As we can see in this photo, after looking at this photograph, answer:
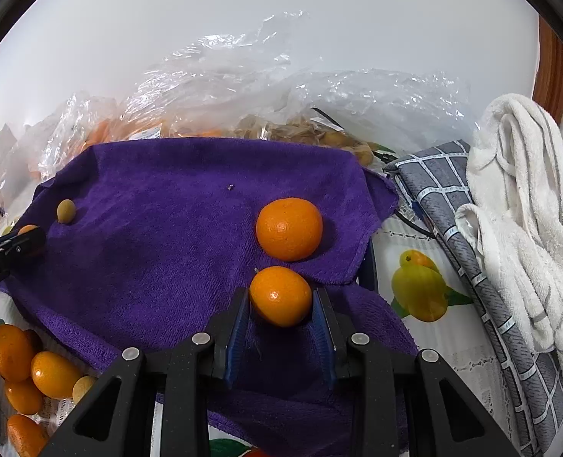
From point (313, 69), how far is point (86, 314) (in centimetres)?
29.9

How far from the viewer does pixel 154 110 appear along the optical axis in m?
0.240

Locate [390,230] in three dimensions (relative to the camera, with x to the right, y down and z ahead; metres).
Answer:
(0.093, 0.002, 0.187)

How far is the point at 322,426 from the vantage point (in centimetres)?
6.3

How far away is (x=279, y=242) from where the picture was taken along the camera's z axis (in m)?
0.139

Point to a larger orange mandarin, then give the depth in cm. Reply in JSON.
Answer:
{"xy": [289, 229], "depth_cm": 13.6}

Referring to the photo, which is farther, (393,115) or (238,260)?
(393,115)

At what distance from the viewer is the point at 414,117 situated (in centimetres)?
19.6

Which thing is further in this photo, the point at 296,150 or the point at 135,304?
the point at 296,150

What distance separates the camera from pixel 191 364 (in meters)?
0.062

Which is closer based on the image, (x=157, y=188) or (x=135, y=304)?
(x=135, y=304)

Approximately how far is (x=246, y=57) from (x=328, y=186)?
0.182 metres

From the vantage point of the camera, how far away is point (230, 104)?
222 mm

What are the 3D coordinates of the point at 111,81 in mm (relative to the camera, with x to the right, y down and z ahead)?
(-289, -255, 264)

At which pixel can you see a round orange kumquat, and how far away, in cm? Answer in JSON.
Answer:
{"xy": [281, 296], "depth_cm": 10.7}

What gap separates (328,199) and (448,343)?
0.481 ft

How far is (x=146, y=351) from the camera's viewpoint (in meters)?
0.105

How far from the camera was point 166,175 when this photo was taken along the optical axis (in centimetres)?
22.3

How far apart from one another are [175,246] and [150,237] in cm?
2.6
